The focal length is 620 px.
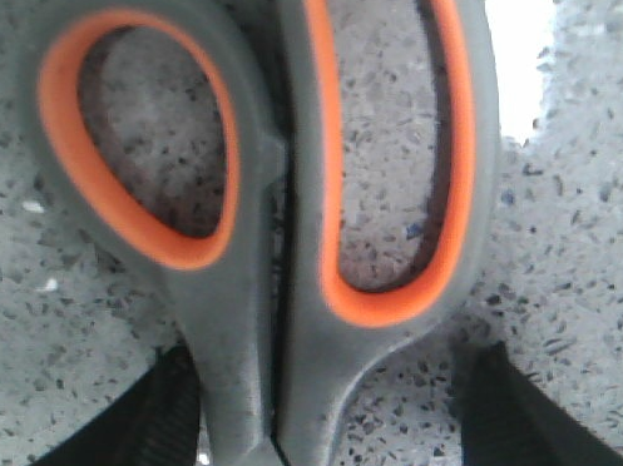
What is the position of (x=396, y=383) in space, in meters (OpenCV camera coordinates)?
(0.018, 0.031, 0.127)

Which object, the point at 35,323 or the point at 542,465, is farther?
the point at 35,323

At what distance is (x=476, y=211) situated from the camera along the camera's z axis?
103 millimetres

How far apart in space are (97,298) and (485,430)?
7.7 cm

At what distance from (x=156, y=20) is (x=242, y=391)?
2.63 inches

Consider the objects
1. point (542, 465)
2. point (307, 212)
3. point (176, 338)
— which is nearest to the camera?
point (542, 465)

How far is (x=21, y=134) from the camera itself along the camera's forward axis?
115 millimetres

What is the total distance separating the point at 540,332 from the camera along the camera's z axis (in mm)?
121

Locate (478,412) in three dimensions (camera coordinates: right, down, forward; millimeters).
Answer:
(29, 31, 107)

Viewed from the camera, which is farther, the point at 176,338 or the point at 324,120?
the point at 176,338

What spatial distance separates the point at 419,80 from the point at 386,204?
0.076 feet

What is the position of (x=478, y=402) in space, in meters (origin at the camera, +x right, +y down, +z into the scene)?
(0.029, 0.029, 0.107)

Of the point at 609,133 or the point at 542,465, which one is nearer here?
the point at 542,465

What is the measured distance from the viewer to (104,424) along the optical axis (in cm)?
8.6

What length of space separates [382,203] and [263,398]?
43 millimetres

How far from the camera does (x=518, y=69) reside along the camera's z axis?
10.5cm

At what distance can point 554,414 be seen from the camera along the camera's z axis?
0.296 ft

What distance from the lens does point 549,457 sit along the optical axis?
0.08 meters

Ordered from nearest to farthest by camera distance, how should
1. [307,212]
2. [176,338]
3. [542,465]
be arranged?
[542,465] → [307,212] → [176,338]

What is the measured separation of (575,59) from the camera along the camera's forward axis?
0.10m

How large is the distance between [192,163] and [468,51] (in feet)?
0.17

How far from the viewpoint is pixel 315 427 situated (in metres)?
0.12

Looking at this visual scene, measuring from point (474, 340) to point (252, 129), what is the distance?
6.1 centimetres
